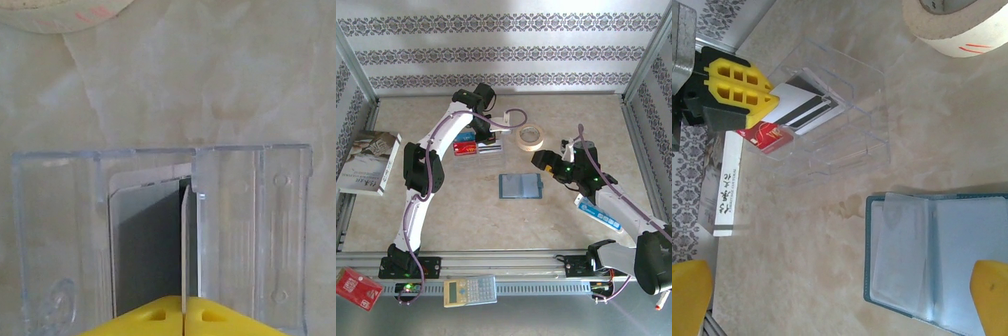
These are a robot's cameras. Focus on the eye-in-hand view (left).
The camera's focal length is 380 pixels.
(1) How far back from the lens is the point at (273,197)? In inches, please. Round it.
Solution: 7
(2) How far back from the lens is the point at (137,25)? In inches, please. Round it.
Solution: 7
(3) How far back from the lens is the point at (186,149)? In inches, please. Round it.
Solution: 8
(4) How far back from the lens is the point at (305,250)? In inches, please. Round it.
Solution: 7
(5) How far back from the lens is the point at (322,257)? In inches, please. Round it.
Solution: 7
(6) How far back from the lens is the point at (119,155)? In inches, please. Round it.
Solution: 8
